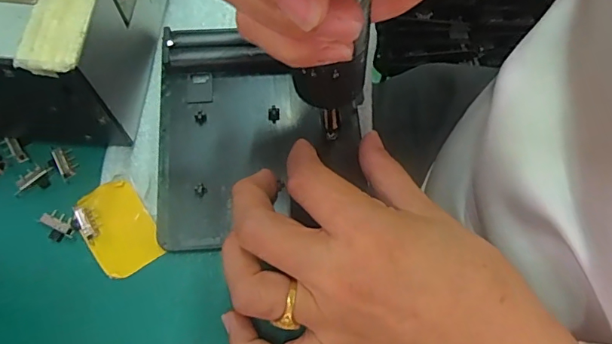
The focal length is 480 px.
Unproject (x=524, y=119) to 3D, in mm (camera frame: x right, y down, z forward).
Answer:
(123, -29, 268)

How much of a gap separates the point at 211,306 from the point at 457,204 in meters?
0.189

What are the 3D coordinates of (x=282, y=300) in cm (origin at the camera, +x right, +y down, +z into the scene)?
(-1.0, 5.4, 20.0)

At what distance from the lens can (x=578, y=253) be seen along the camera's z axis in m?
0.229

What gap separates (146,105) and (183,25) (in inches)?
2.29

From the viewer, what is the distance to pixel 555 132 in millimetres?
254

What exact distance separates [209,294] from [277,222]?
0.200ft

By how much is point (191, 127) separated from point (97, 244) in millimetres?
79

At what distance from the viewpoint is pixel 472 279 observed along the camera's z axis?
0.190 metres

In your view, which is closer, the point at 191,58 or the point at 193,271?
the point at 193,271

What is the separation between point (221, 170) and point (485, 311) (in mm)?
148

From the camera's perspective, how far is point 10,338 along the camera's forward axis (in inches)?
9.12

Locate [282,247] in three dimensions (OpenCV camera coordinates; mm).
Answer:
(-10, 32, 204)

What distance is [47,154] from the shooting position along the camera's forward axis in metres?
0.262

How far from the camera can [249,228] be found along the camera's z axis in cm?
20.5

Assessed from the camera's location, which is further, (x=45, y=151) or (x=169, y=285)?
(x=45, y=151)

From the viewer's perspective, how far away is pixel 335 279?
195mm

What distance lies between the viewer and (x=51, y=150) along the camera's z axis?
0.262 m

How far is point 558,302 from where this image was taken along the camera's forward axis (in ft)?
0.818

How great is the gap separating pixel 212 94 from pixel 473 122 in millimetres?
209
